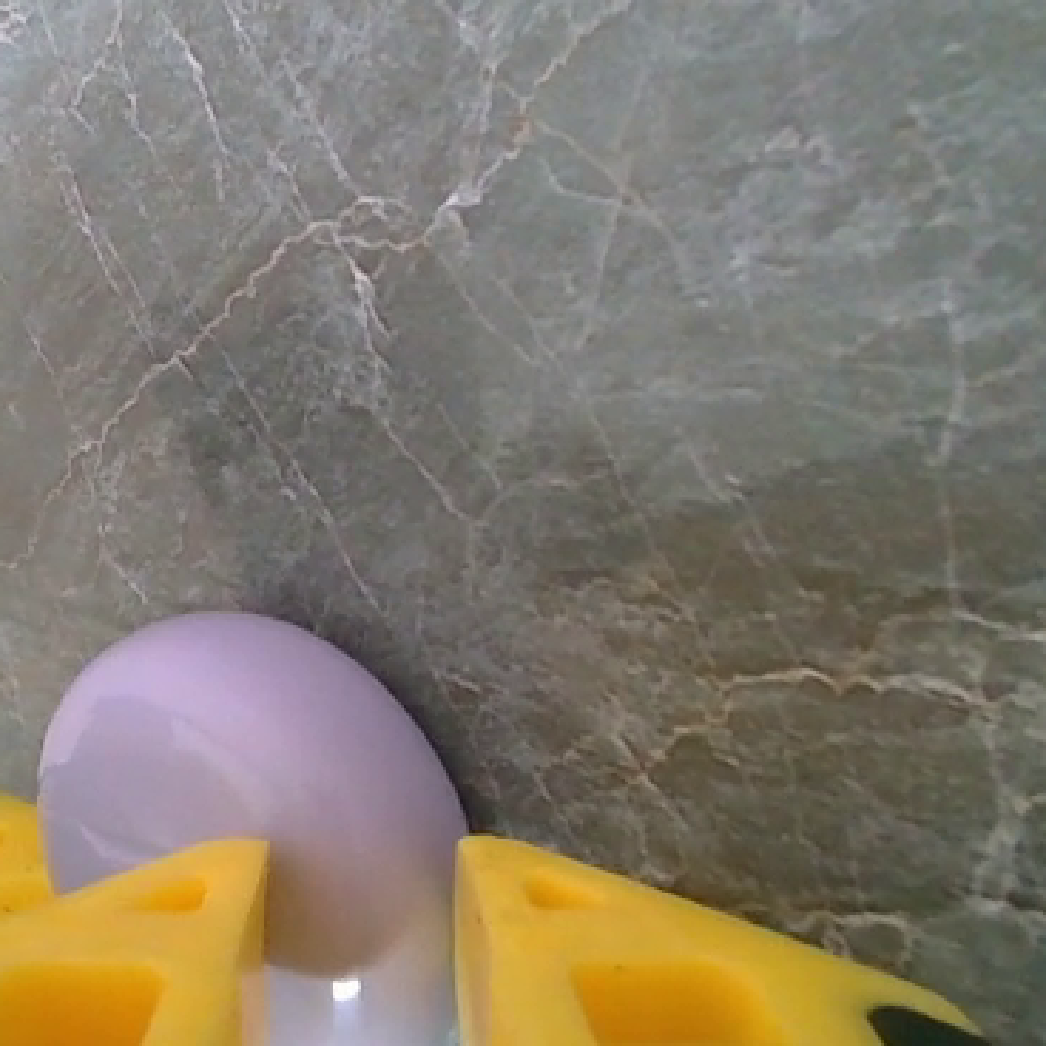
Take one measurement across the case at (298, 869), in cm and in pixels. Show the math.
Real size: about 4.6 cm
Opposite edges: (102, 655), (442, 1026)
Apparent size = sqrt((442 - 102)^2 + (1026 - 655)^2) = 503 px
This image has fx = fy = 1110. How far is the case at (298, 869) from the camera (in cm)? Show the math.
Depth = focal length * real size / apparent size = 1110 * 4.6 / 503 = 10.2 cm
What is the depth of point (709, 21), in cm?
7.3
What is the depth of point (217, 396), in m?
0.11
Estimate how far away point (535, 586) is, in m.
0.09
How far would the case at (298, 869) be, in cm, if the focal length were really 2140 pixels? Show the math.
Depth = focal length * real size / apparent size = 2140 * 4.6 / 503 = 19.6 cm
